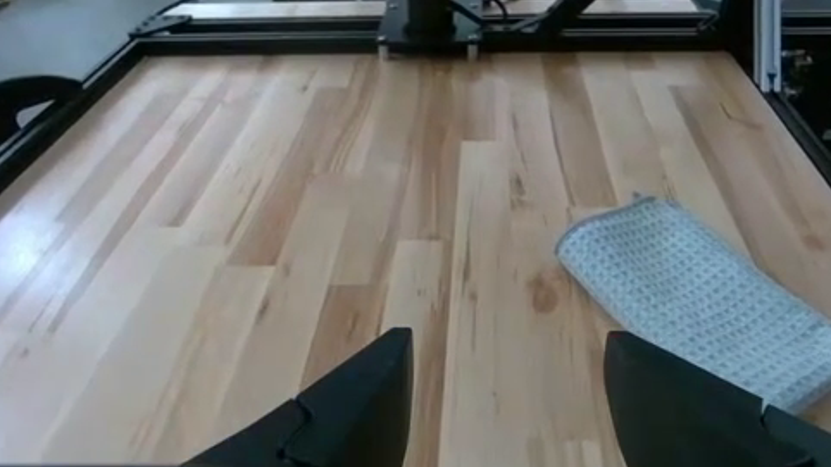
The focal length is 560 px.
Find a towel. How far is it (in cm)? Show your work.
Pixel: (706, 297)
Endpoints: (585, 217), (823, 393)
Apparent span = √((823 − 585)² + (393 − 217)²) = 296 px
Actual span ≈ 18.6 cm
Depth = focal length × actual span / apparent span = 560 × 18.6 / 296 = 35.2 cm
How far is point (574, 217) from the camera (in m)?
0.463
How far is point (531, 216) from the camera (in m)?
0.469
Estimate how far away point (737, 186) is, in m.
0.487
